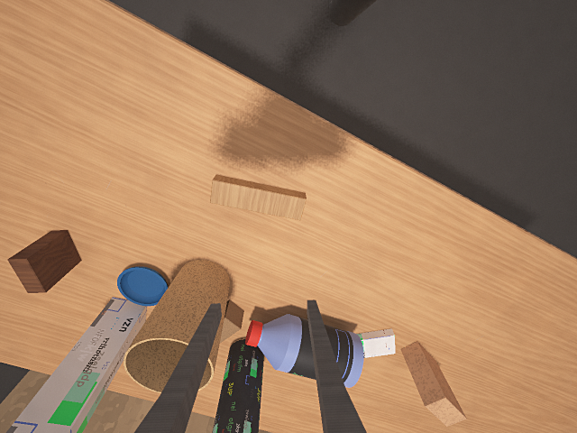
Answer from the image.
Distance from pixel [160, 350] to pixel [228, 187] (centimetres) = 19.0
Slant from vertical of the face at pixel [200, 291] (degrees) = 4
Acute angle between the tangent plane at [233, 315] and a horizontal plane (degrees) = 90
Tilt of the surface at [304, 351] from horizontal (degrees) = 41
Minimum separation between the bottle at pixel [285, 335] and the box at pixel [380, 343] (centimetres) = 0.7
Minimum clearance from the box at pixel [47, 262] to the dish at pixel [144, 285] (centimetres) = 4.9
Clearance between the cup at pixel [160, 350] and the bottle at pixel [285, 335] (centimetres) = 4.1
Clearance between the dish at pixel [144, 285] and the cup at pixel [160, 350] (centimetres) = 1.1
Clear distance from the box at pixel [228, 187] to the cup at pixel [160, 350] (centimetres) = 8.7
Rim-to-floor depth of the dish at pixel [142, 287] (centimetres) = 0.8
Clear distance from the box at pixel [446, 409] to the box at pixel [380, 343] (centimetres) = 1.5
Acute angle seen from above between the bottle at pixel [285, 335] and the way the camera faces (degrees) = 67
